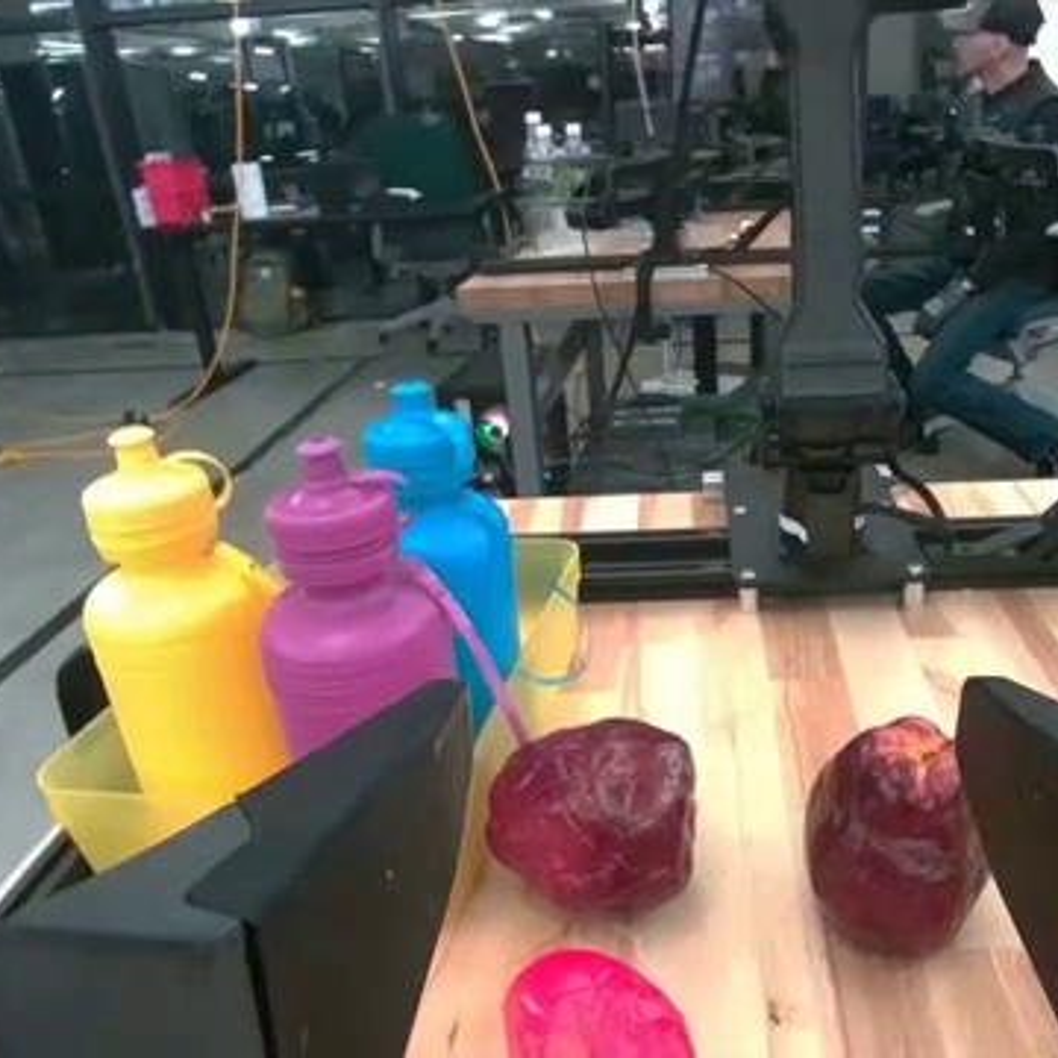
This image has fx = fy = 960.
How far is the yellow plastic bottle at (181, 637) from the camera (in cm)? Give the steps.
Actual span: about 14.5 cm
Edges: (172, 454), (190, 797)
Span in the image = sqrt((190 - 172)^2 + (797 - 454)^2) = 343 px
Distance from the camera = focal length * actual span / span in the image = 960 * 14.5 / 343 = 40.6 cm
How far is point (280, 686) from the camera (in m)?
0.355
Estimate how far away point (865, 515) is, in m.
0.664
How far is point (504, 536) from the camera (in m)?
0.449
